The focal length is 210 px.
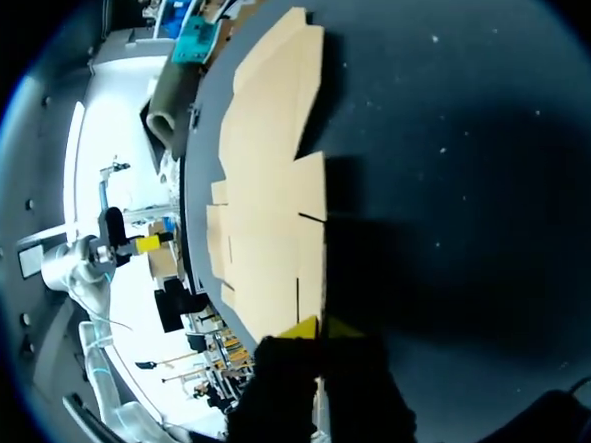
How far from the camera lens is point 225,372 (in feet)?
7.269

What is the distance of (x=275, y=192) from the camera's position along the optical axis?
17.7cm

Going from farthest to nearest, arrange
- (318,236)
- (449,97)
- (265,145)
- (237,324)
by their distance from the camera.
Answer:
(237,324)
(265,145)
(318,236)
(449,97)

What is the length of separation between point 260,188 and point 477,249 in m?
0.181

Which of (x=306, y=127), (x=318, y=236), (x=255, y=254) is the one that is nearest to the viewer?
(x=318, y=236)

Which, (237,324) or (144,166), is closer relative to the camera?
(237,324)

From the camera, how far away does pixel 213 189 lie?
0.361m

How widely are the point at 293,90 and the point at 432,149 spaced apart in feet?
0.392

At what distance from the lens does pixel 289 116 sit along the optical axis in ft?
0.506

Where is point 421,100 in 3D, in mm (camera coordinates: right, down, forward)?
(61, -63, 79)

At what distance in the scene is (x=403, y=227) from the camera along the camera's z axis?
0.096 metres

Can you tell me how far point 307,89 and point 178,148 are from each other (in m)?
1.898

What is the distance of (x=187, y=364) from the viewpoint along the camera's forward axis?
2438mm

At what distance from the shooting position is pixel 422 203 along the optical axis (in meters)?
0.087

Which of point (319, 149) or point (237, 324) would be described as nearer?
point (319, 149)

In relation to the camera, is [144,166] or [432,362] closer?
[432,362]

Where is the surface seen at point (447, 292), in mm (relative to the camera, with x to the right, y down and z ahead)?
(72, 33, 77)

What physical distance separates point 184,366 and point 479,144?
3.749 meters

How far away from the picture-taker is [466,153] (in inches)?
2.59

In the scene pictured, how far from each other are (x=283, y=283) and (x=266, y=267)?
0.110ft

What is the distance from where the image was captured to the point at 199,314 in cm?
251.0

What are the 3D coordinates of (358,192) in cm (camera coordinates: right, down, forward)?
(3.7, -1.7, 11.8)

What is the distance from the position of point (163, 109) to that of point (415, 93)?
192.6cm
